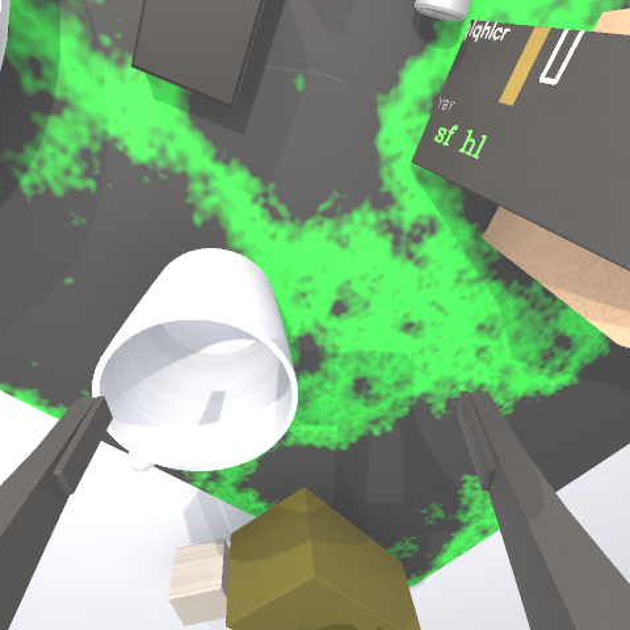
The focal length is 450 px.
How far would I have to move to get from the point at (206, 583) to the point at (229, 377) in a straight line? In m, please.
0.156
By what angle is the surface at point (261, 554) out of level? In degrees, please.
90
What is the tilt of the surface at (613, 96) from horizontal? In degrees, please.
69
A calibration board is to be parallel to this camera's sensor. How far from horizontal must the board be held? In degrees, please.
30
